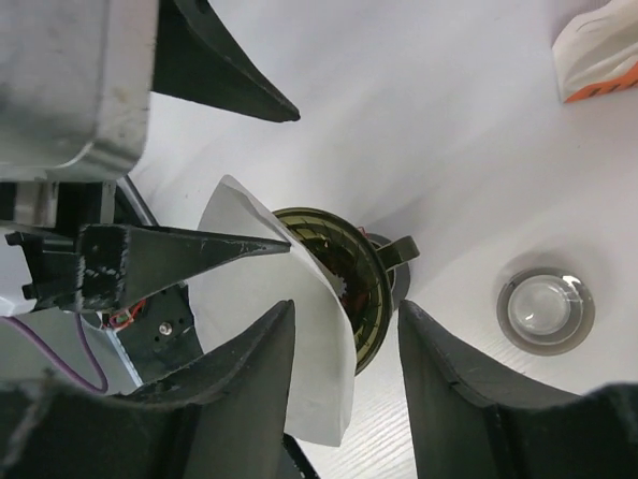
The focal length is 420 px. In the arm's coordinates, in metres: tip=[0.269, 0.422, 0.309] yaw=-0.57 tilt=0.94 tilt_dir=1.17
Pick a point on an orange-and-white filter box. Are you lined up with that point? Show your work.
Orange-and-white filter box: pixel (609, 32)
Going straight down, the gripper lands at: (383, 295)
Gap right in the picture ≈ 0.173 m
Gap up in the picture ≈ 0.216 m
Picture right, in the arm's axes = (cos(yaw), sin(yaw)) = (cos(-0.57), sin(-0.57)) = (0.842, -0.540)
Picture up, in the arm's axes = (-sin(yaw), cos(yaw)) = (0.540, 0.842)
Move = gap right · picture right + gap up · picture up = 0.173 · (0.842, -0.540) + 0.216 · (0.540, 0.842) = (0.262, 0.088) m
Goal = tip + move = (0.269, 0.422) + (0.262, 0.088) = (0.531, 0.510) m
Length of the move = √(0.262² + 0.088²) = 0.276 m
Lined up (within 0.02 m)? 0.276 ≥ 0.02, so no
